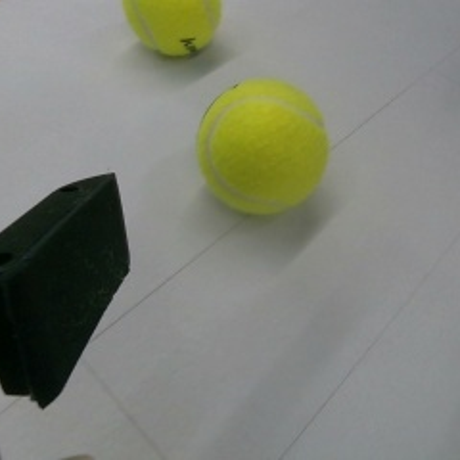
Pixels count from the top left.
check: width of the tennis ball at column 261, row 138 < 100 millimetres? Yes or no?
Yes.
